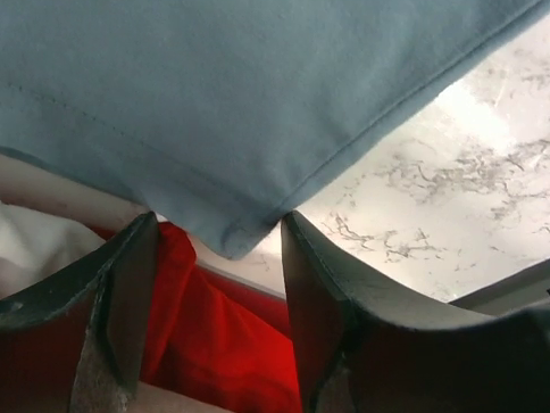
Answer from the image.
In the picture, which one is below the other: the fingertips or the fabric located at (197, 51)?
the fingertips
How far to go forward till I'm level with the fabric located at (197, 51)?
0.007 meters
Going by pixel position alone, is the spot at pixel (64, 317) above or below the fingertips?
below
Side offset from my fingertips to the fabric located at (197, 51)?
0.004 meters to the left
